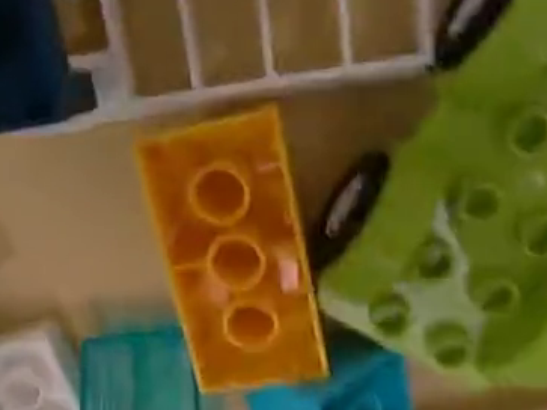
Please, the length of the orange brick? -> 6.5 centimeters.
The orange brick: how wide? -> Something like 3.2 centimeters.
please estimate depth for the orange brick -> Roughly 13.5 centimeters from the viewpoint.
